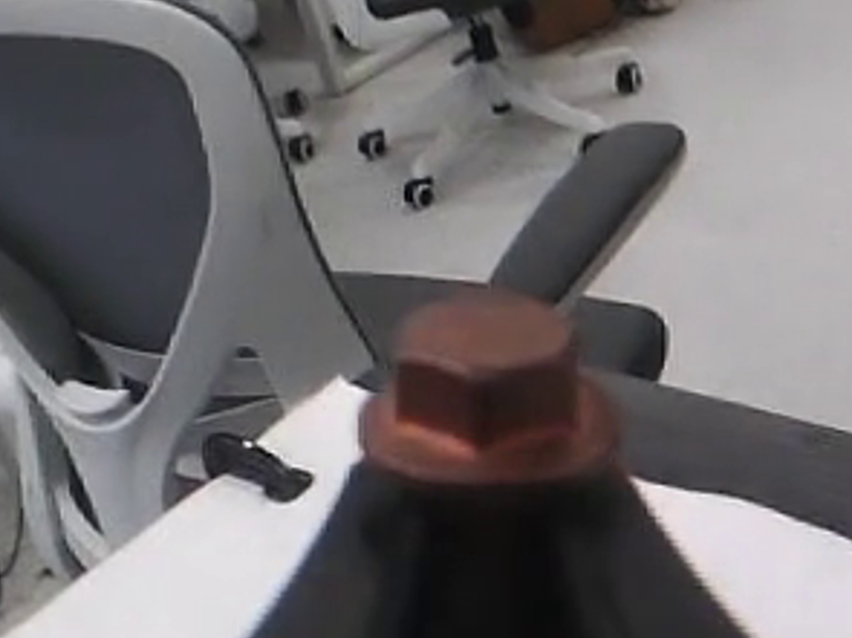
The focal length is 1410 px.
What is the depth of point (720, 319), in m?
2.137
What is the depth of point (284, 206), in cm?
97.8
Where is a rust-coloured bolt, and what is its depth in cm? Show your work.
Pixel: (492, 402)
Endpoints: (388, 386), (596, 386)
Size in the image = 596 − 388 = 208 px
Actual size ≈ 1.6 cm
Depth = focal length × actual size ÷ size in the image = 1410 × 1.6 ÷ 208 = 10.8 cm
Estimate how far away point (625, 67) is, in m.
3.124
